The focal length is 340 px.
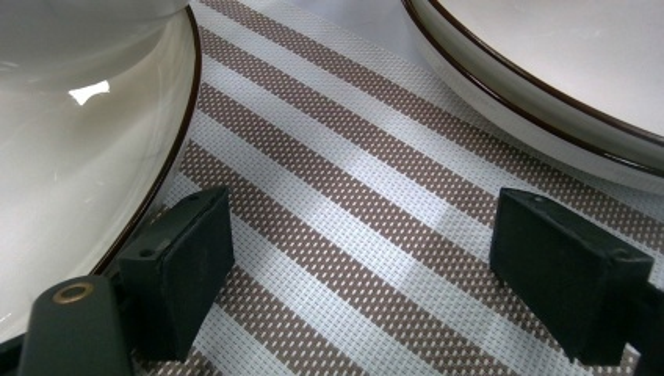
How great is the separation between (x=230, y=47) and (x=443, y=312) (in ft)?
0.426

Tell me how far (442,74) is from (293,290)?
8.1 centimetres

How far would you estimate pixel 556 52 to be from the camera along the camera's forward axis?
0.135m

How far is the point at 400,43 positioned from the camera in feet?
0.480

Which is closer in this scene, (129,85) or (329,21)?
(129,85)

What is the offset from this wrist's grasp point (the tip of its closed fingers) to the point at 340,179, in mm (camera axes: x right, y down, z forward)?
(-7, -10, 1)

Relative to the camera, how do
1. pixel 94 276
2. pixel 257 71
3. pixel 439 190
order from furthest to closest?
pixel 257 71
pixel 439 190
pixel 94 276

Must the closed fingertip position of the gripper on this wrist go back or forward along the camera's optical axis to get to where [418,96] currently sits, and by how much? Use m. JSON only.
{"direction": "forward", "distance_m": 0.018}

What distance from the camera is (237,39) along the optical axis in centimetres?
14.6

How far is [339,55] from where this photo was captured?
14.2 centimetres

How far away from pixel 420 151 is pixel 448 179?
1.4 centimetres

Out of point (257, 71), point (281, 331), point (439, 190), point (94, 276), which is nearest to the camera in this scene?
point (94, 276)

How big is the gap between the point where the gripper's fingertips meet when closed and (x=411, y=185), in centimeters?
1.9

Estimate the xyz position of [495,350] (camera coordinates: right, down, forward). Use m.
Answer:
(0.044, 0.043, 0.090)

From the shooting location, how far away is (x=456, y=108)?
12.9 cm

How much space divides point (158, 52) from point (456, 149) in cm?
11.6

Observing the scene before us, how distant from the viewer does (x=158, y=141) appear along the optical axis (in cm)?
11.8

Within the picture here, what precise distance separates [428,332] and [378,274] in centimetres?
2.0

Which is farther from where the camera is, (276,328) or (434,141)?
(434,141)

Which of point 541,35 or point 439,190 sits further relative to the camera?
point 541,35

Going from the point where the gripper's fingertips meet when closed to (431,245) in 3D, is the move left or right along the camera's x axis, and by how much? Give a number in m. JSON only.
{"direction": "right", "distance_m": 0.021}

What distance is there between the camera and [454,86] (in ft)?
0.346

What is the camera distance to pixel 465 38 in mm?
89

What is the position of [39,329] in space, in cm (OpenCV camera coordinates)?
(-4.2, 2.1, 4.9)

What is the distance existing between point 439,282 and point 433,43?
0.230 ft

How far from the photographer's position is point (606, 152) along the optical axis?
81 mm

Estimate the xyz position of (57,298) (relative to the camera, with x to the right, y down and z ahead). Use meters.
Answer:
(-0.045, 0.018, 0.055)
